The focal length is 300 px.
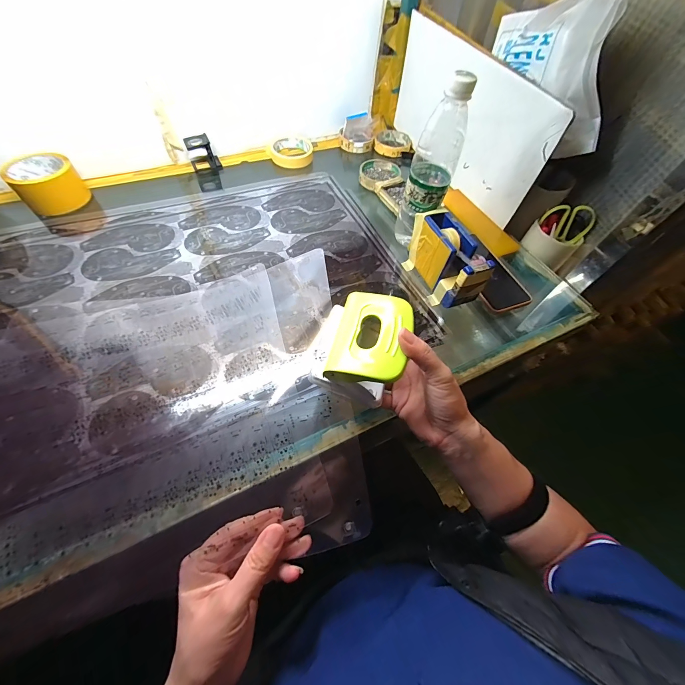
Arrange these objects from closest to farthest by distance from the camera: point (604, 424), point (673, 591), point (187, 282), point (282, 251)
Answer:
point (673, 591) → point (187, 282) → point (282, 251) → point (604, 424)

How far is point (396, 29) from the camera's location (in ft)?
2.02

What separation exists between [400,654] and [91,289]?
0.54m

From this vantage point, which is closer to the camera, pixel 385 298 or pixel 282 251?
pixel 385 298

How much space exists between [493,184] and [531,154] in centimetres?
8.6

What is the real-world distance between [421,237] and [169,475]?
1.426 feet

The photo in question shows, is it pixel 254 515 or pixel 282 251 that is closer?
pixel 254 515

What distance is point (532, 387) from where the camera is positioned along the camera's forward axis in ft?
4.94

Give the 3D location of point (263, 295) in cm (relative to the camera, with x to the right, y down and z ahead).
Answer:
(-10.3, -6.1, 38.4)

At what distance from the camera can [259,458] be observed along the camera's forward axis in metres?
0.26

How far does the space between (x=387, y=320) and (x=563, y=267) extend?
461 millimetres

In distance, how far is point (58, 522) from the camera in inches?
10.70

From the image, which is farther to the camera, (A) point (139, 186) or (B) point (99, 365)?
(A) point (139, 186)

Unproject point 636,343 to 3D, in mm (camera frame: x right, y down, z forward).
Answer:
(1226, 3, 1236)

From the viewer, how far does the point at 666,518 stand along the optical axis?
1277 mm

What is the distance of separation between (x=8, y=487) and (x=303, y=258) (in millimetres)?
423

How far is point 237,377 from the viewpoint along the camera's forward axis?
1.025 feet

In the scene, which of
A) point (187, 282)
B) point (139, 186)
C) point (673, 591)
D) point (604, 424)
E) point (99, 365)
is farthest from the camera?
point (604, 424)

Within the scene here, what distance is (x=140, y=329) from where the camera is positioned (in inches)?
15.33

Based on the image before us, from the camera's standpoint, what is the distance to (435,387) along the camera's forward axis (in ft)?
0.89

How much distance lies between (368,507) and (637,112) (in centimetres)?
71.1

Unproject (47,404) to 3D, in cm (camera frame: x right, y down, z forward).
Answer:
(-32.9, 6.9, 33.0)

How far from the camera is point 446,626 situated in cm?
20.9
